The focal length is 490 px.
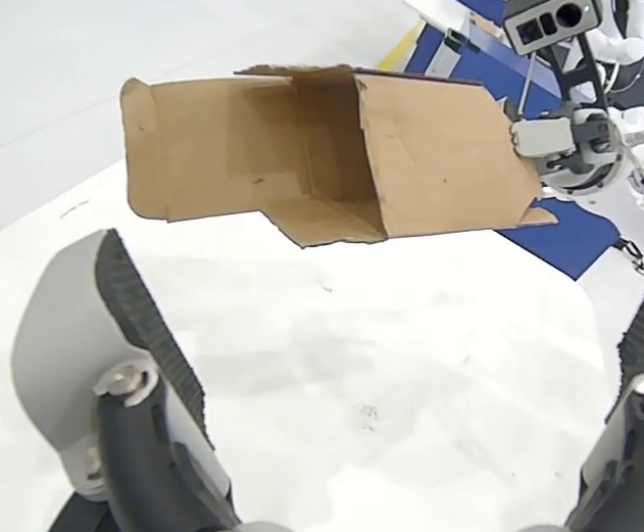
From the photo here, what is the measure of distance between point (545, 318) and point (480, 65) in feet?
2.295

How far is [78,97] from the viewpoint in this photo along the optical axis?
68.65 inches

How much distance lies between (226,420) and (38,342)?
0.285m

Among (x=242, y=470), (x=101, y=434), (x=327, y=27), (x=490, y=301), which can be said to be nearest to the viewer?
(x=101, y=434)

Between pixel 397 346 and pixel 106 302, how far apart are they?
39.4 cm

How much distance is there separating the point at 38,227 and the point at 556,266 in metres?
1.240

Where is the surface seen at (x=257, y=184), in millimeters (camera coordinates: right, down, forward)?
(-30, -39, 238)

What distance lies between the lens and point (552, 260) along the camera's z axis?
1.287m

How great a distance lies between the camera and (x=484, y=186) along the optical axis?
243mm

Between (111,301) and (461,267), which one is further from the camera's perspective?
(461,267)

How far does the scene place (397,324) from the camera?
491 millimetres

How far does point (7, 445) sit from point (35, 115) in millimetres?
1586

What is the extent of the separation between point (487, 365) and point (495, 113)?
0.316 metres

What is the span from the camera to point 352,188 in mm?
243

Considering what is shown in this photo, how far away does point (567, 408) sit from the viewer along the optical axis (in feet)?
1.632

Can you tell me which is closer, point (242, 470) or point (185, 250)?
point (242, 470)

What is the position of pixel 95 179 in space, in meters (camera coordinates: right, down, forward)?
(-0.203, -0.079, 0.471)

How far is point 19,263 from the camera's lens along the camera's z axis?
38.3 centimetres

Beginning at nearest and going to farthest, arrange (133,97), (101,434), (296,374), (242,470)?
(101,434) < (133,97) < (242,470) < (296,374)

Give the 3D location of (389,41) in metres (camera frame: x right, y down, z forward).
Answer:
(0.514, -1.750, 3.714)

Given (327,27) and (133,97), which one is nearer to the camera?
(133,97)

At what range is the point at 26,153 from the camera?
4.861ft

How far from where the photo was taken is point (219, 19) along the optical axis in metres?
2.687
